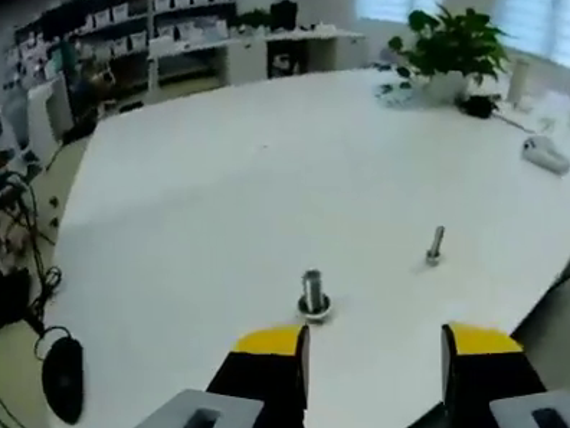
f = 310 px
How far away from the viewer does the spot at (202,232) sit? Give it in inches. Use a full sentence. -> In this image, the depth of the spot at (202,232) is roughly 18.7 in.
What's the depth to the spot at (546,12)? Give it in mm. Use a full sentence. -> Relative to the camera, the spot at (546,12) sits at a depth of 1435 mm.
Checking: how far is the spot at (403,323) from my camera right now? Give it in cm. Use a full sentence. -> Seen from the camera, the spot at (403,323) lies at a depth of 31.7 cm.
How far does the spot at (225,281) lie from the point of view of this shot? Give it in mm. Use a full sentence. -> Seen from the camera, the spot at (225,281) lies at a depth of 396 mm.
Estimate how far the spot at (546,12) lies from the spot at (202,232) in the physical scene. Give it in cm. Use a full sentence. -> distance from the spot at (202,232) to the spot at (546,12) is roughly 300.2 cm
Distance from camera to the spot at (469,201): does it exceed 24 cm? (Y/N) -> Y.
